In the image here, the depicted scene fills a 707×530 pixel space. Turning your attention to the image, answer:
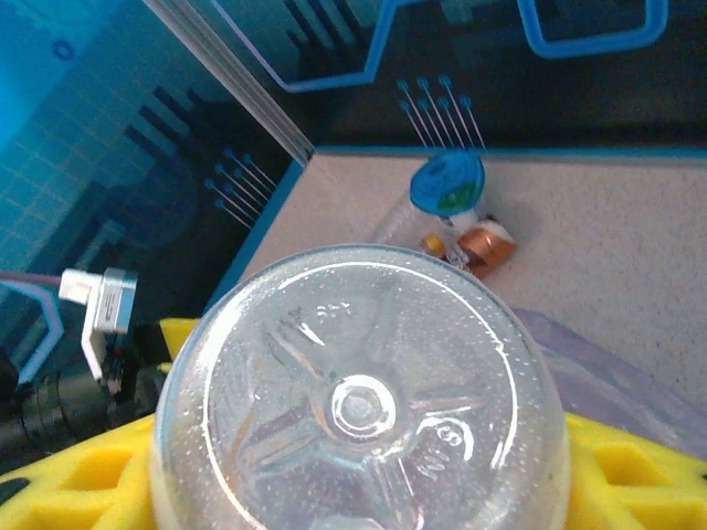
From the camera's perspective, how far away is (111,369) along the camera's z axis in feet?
1.055

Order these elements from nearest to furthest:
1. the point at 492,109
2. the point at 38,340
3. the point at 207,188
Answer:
the point at 492,109 < the point at 38,340 < the point at 207,188

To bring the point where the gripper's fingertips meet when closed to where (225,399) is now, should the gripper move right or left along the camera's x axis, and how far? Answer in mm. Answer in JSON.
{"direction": "left", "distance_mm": 22}

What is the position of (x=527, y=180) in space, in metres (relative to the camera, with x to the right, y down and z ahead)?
(0.240, -0.124, 0.599)

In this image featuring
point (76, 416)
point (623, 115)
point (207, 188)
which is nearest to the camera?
point (76, 416)

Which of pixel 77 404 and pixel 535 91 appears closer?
pixel 77 404

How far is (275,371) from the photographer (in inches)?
2.83

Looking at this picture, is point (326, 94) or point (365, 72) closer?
point (365, 72)

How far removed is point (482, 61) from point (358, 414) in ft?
1.895

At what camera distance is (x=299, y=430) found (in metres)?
0.067

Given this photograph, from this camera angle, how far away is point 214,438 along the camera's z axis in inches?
2.53

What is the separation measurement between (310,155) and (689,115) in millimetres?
674

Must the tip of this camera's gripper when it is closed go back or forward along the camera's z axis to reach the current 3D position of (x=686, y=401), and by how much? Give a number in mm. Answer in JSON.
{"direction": "forward", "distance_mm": 298}

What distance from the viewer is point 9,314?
639 mm

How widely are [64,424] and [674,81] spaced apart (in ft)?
2.111

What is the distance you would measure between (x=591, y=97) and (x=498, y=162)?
15.4 cm

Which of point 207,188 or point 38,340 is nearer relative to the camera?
point 38,340

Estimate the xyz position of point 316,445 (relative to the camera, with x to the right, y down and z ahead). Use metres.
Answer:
(-0.006, 0.027, 0.066)

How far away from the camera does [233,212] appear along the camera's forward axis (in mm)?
880

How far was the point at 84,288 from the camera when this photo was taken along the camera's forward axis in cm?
32.2

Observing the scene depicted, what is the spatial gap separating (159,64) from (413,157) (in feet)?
1.506

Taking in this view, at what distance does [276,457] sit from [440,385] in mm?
28

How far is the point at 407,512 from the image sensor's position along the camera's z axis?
60 mm

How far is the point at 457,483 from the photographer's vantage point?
62 mm

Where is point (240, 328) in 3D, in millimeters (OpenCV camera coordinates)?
(-20, 10, 75)

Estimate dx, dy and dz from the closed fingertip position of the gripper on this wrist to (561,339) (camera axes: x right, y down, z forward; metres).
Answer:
(0.224, 0.042, 0.375)

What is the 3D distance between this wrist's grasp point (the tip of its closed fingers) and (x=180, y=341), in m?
0.357
